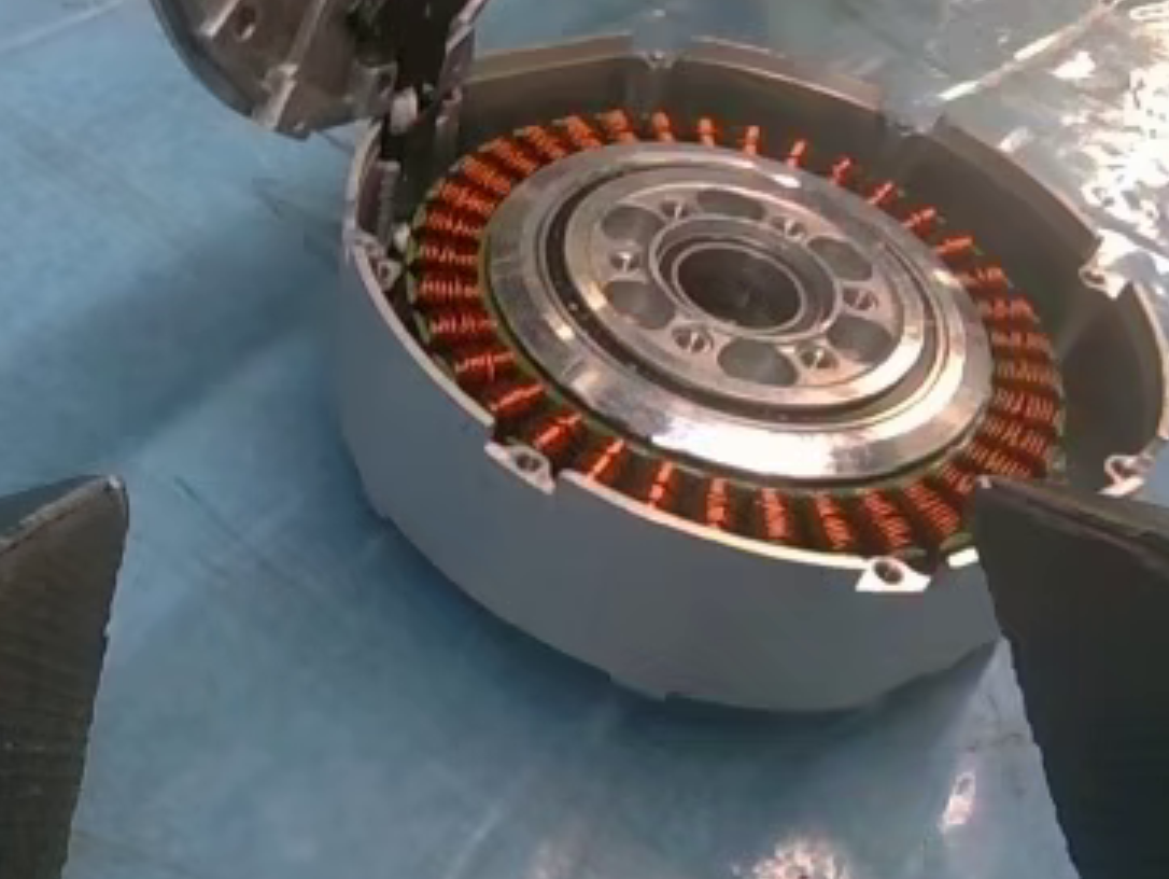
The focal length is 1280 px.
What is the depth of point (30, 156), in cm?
19.2
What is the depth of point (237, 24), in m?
0.118
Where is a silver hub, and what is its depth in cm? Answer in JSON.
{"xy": [718, 298], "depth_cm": 15.3}
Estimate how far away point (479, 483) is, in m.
0.124
